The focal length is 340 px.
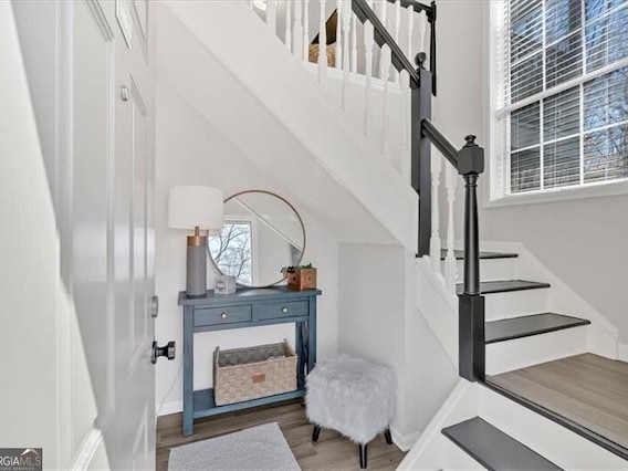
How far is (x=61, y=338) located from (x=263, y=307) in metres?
1.83

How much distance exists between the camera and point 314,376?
1.94 metres

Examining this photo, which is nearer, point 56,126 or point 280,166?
point 56,126

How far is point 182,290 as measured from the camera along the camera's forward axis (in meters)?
2.30

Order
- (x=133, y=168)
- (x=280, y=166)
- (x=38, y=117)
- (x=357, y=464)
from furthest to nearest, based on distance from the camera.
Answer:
(x=280, y=166), (x=357, y=464), (x=133, y=168), (x=38, y=117)

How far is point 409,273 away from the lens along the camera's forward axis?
188 cm

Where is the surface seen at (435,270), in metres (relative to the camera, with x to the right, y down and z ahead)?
(0.64, 0.18, 1.78)

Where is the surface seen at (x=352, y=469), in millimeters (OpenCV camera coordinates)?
(192, 1166, 1705)

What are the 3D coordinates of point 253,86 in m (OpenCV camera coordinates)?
(-0.28, -0.70, 1.63)

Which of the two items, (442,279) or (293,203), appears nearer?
(442,279)

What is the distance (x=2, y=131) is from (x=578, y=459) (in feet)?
5.61

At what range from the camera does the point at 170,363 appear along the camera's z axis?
226 centimetres

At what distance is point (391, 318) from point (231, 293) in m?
1.02

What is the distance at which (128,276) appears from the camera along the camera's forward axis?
75 centimetres

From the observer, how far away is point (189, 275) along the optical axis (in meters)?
2.14

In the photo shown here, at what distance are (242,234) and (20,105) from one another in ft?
6.87

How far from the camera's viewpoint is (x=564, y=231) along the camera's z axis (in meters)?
2.10

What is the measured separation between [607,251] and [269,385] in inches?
84.3

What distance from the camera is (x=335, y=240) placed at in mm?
2683

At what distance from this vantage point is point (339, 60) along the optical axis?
2.11m

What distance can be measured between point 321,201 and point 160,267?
43.6 inches

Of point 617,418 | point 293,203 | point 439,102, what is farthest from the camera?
point 439,102
